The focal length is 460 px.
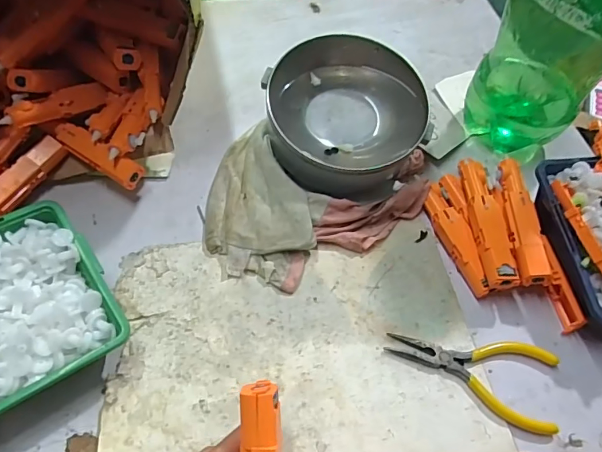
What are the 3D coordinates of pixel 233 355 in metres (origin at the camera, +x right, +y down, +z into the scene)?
(-0.051, 0.097, 0.341)

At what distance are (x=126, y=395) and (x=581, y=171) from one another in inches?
15.28

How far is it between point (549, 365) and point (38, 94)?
1.542ft

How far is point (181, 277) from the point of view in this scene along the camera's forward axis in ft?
1.23

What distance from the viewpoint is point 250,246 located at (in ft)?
1.25

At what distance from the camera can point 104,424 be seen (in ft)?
1.00

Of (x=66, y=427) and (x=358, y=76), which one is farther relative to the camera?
(x=358, y=76)

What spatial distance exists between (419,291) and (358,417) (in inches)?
4.54

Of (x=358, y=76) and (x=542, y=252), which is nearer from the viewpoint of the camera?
(x=542, y=252)

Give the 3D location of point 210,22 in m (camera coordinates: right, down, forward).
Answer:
(-0.111, -0.251, 0.564)

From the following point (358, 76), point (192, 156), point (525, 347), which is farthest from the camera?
point (192, 156)

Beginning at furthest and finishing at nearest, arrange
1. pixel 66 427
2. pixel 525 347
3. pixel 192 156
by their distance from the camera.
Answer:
pixel 192 156 → pixel 525 347 → pixel 66 427

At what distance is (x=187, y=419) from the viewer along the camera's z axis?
1.026 ft

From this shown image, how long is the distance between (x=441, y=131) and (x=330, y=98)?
123 millimetres

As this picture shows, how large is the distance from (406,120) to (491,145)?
120mm

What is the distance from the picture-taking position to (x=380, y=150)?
41.6 centimetres

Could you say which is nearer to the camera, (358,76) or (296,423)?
(296,423)

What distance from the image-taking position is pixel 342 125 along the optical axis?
17.08 inches

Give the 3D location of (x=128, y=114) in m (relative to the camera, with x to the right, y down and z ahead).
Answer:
(-0.150, -0.097, 0.400)

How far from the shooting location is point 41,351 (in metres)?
0.29

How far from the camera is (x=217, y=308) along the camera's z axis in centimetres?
36.1

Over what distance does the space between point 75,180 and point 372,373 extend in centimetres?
31.2

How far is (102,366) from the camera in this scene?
33.1cm
